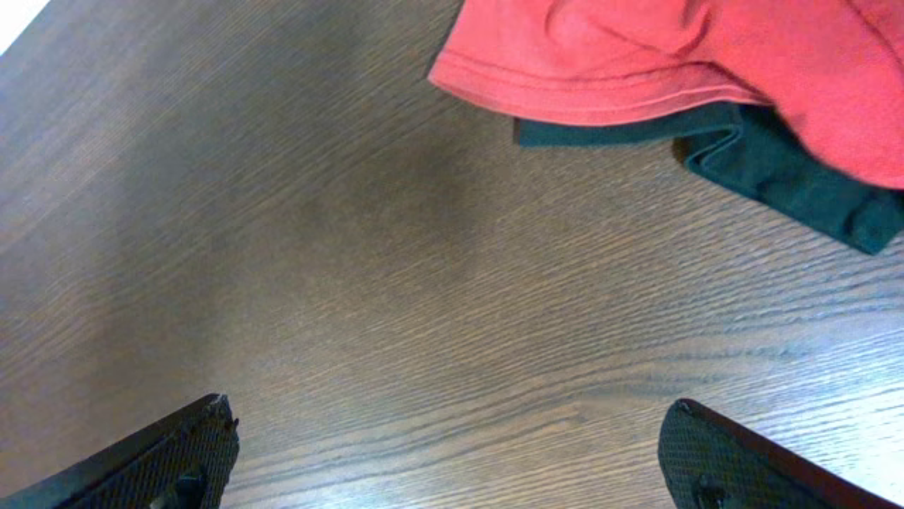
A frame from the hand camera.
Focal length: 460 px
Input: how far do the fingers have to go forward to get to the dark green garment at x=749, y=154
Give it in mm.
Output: 117
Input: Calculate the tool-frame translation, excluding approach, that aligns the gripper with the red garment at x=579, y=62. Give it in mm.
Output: right: 60, then up: 63
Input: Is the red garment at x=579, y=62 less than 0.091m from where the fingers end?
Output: no
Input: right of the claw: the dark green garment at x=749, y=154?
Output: yes
